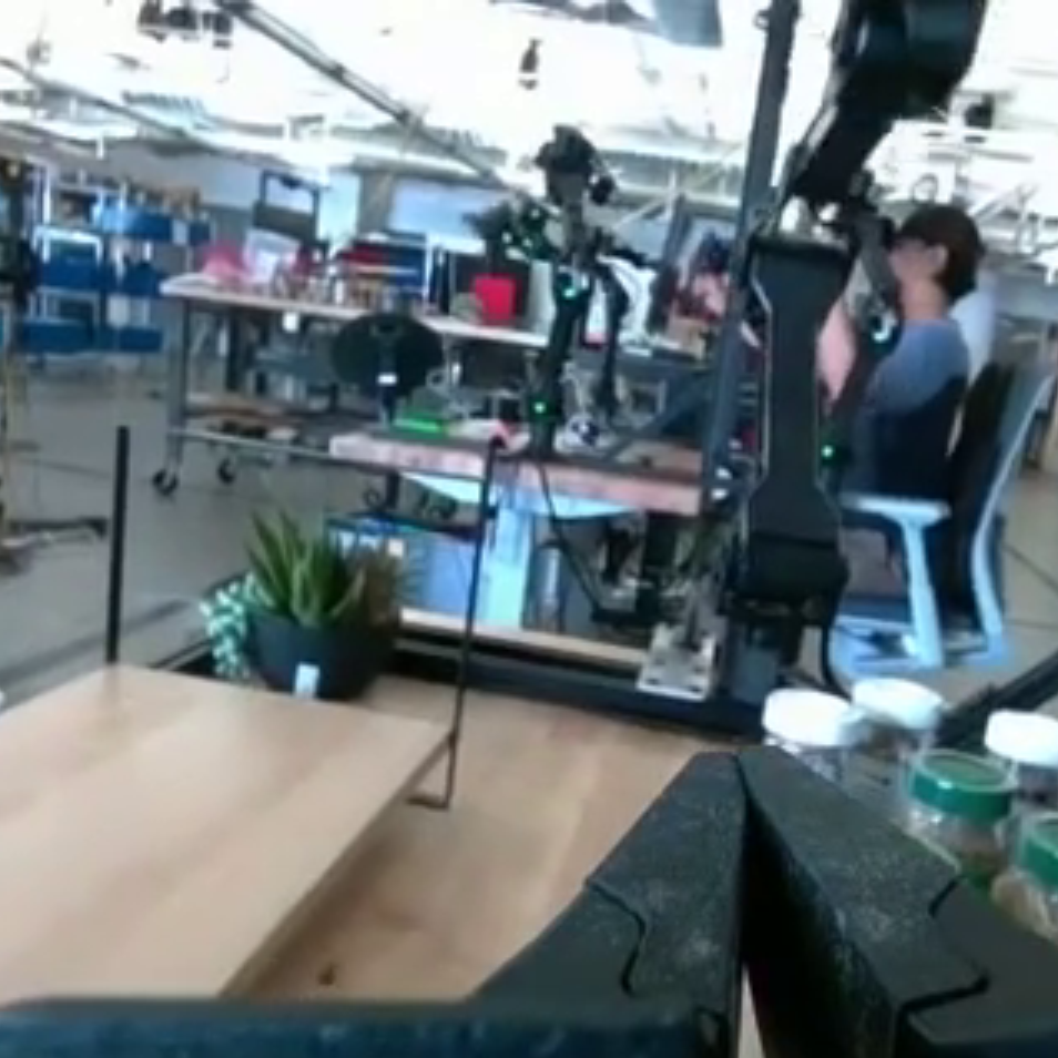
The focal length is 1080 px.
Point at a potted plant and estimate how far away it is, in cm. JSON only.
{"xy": [321, 587], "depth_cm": 68.6}
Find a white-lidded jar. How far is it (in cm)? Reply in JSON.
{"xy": [1029, 743], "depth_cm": 50.4}
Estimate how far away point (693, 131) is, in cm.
413.7
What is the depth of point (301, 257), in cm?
413.0
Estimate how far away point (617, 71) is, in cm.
411.1
